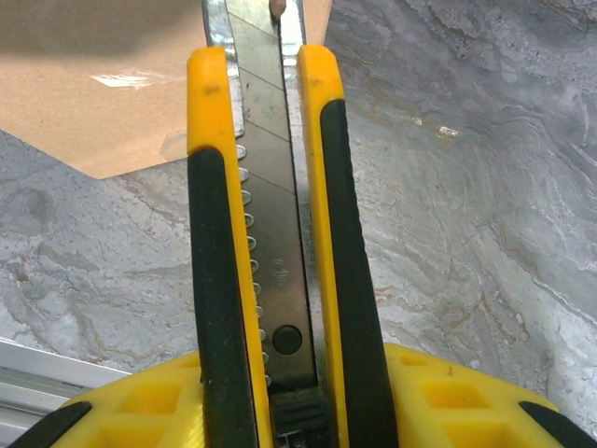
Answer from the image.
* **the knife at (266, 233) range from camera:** 8 centimeters.
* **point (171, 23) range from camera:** 12 centimeters.
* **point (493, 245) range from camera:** 23 centimeters.
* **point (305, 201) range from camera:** 8 centimeters.
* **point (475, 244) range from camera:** 23 centimeters.
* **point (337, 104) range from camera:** 7 centimeters.
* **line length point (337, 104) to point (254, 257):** 4 centimeters.
